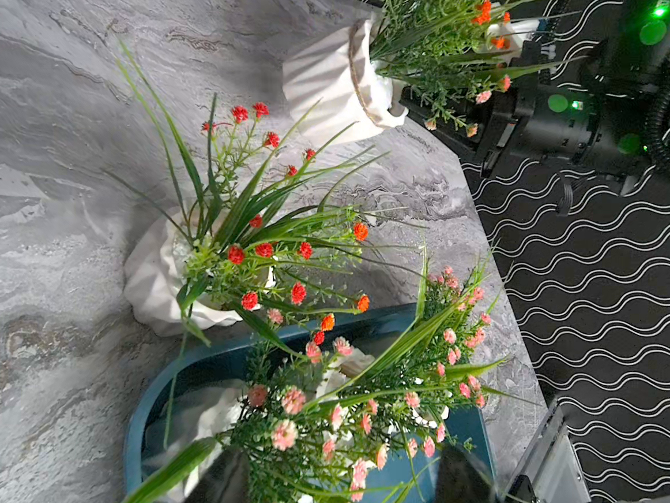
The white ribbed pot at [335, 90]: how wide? Something like 3.3 inches.
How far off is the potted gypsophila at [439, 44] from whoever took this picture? I'd say 11.6 inches.
